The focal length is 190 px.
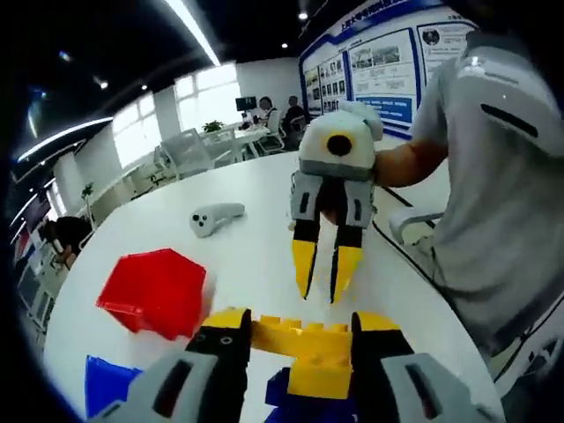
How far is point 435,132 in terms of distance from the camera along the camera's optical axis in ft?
0.857

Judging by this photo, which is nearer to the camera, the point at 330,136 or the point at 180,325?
the point at 330,136

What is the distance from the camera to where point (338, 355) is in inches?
3.45

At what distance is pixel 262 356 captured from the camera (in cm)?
17.4

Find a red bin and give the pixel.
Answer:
[153,289]

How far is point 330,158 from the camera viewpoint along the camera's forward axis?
17.0 centimetres

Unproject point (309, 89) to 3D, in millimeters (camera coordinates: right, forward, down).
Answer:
(291, 3030, -2835)

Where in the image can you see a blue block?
[296,398]

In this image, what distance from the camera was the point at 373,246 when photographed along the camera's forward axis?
11.66 inches

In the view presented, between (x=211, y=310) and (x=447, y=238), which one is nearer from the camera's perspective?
(x=211, y=310)

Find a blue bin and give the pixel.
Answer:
(111, 387)

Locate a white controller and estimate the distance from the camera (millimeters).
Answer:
[215, 218], 379 millimeters

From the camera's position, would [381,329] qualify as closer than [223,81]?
Yes

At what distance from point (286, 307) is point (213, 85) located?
465.4 cm

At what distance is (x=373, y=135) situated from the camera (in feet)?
0.536

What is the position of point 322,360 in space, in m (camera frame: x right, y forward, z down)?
(0.015, 0.086, 0.076)

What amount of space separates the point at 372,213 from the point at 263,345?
0.151m

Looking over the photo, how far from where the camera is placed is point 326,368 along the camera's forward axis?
0.263 ft

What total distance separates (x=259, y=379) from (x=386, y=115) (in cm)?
212.9

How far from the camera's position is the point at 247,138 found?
1906 millimetres

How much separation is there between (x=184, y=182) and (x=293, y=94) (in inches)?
159.89

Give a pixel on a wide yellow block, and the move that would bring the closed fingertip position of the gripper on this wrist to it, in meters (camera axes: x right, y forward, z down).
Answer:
(304, 339), offset (0.008, -0.028, 0.016)
